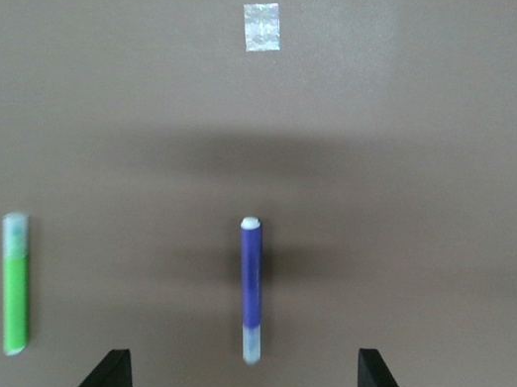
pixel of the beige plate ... Beige plate not visible.
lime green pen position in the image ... x=15, y=284
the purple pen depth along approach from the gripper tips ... 15.1 cm.
